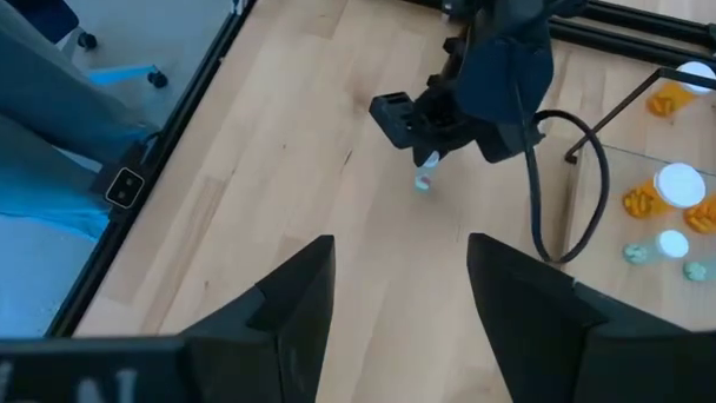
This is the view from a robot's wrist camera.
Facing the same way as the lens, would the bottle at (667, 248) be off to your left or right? right
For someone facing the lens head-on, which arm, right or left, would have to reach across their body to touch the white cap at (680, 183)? right
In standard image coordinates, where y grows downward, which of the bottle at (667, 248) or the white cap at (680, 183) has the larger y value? the bottle
